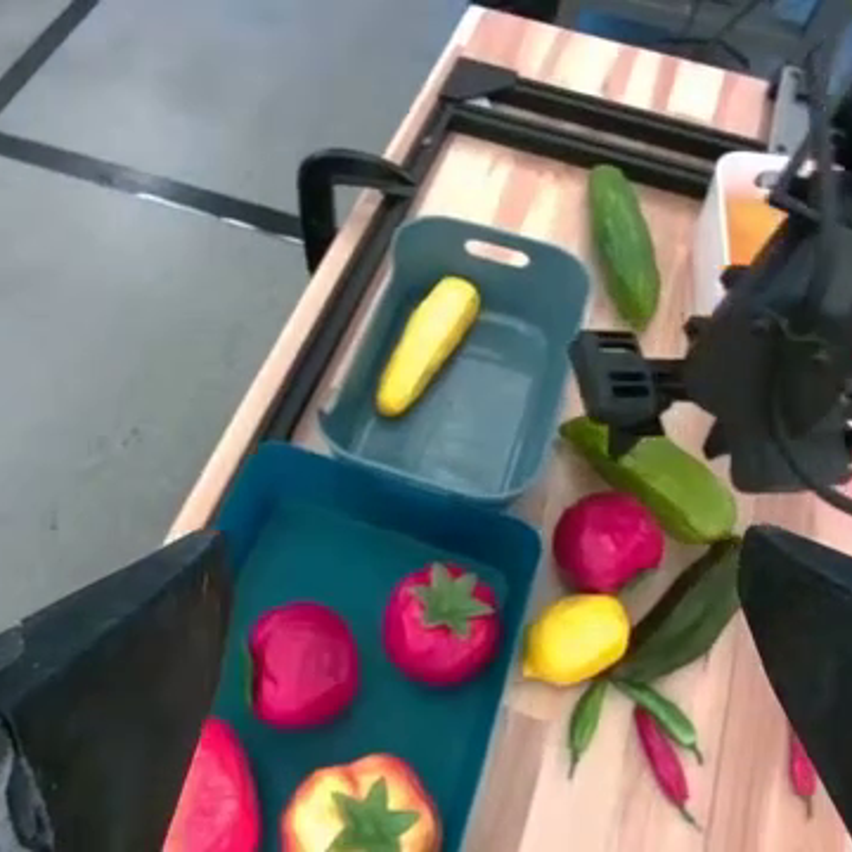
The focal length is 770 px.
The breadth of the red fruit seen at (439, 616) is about 64 mm.
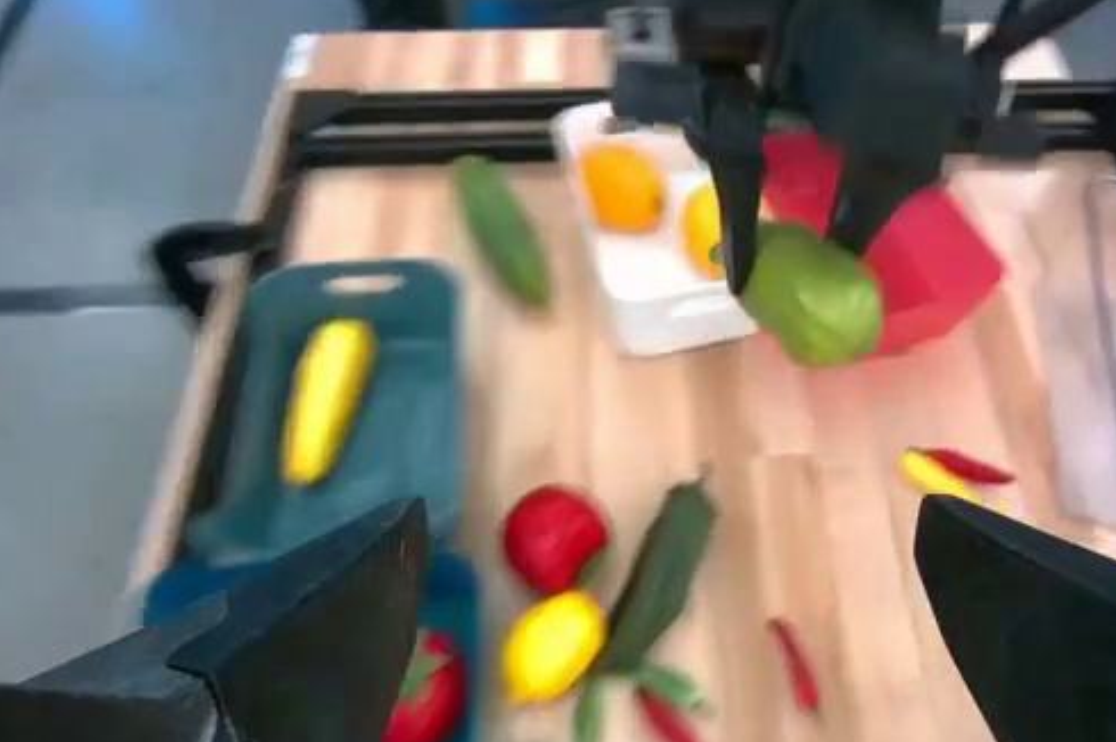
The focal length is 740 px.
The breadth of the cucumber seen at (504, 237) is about 45 mm.
